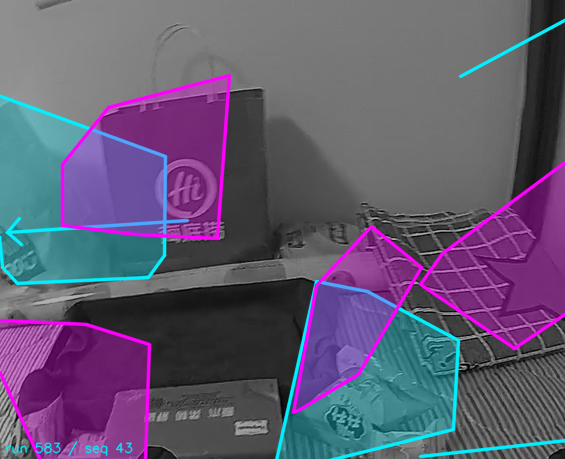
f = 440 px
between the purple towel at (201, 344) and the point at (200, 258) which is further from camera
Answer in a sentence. Between the purple towel at (201, 344) and the point at (200, 258), the more distant from the lens is the point at (200, 258).
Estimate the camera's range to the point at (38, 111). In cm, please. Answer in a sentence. From the viewpoint of this photo, the point at (38, 111) is 64 cm away.
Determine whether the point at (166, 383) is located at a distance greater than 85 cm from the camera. no
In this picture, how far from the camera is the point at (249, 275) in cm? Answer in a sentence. The point at (249, 275) appears at a camera distance of 58 cm.
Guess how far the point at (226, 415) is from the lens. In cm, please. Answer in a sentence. Measured from the camera, the point at (226, 415) is 33 cm away.
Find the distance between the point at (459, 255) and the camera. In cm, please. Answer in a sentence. The estimated depth of the point at (459, 255) from the camera is 59 cm.
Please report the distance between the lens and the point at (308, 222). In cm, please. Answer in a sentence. The distance from the camera to the point at (308, 222) comes out to 75 cm.
